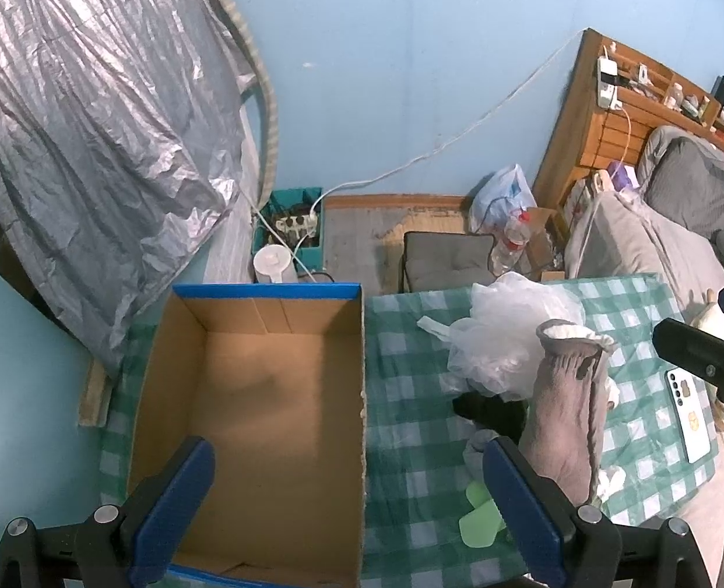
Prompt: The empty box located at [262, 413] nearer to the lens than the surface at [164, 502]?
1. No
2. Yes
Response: 1

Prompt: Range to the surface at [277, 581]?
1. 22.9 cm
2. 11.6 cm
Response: 1

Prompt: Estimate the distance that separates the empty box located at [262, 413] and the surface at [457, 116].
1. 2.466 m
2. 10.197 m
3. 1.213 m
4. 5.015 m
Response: 3

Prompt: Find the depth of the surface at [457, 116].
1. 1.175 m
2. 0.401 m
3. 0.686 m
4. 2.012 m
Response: 1

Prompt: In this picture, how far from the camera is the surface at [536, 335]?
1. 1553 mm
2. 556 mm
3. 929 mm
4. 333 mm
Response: 4

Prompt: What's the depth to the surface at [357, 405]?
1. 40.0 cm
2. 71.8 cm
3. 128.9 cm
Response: 1

